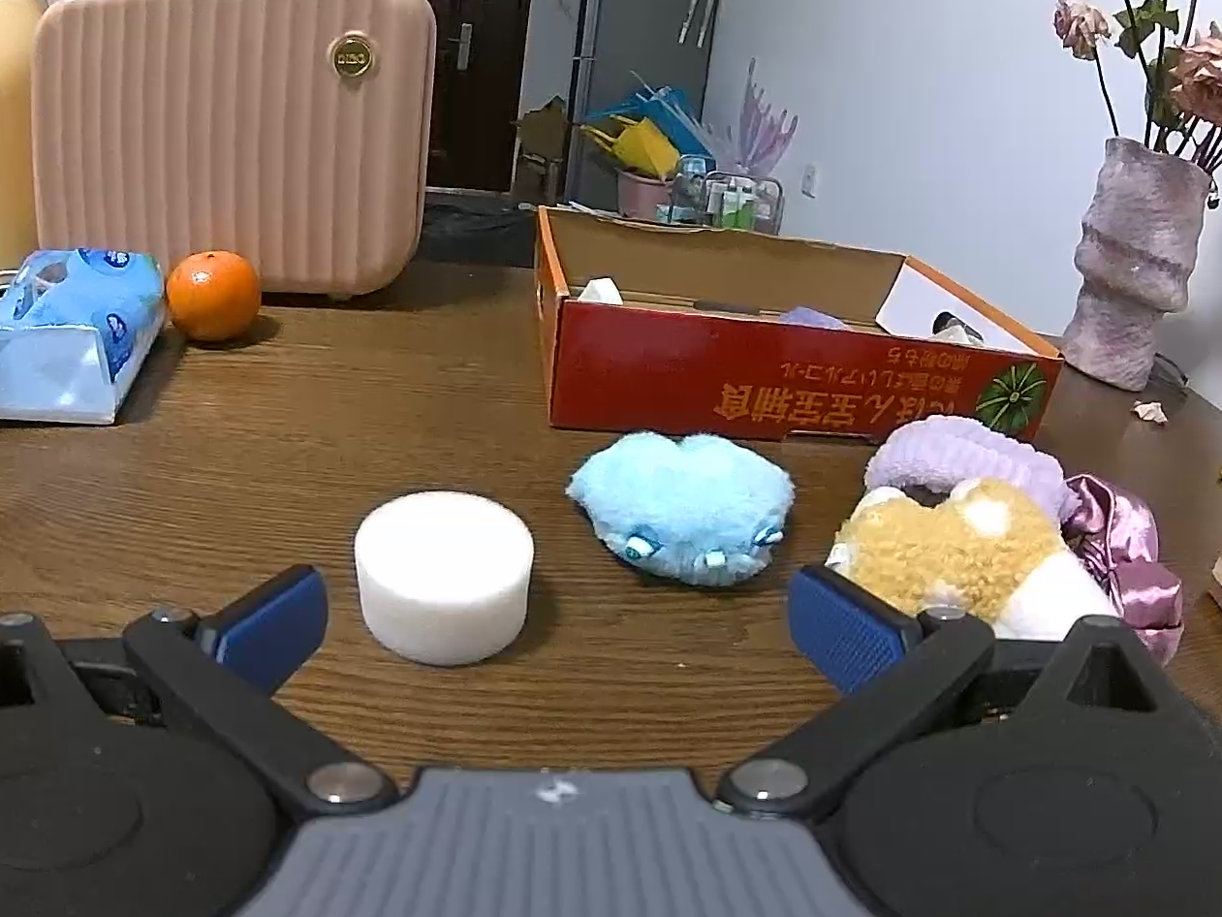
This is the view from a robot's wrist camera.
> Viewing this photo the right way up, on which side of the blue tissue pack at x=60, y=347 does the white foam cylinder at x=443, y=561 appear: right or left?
Right
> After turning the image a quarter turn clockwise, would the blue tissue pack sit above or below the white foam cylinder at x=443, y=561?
Above
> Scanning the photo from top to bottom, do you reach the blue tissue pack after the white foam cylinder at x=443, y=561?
No
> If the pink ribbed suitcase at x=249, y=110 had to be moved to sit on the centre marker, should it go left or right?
Right
